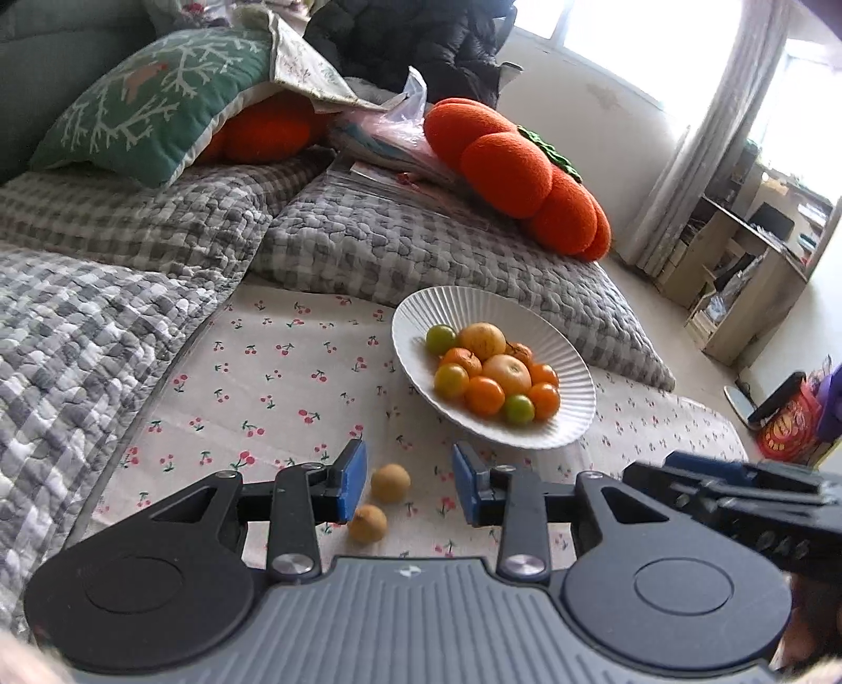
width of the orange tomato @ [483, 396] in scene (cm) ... 3
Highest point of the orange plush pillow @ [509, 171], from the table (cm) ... 21
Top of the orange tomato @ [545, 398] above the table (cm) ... 5
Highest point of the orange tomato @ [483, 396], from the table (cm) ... 5
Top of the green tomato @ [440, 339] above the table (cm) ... 4
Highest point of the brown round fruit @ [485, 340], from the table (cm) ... 5
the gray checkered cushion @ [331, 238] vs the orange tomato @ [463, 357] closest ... orange tomato
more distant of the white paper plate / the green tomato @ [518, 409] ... white paper plate
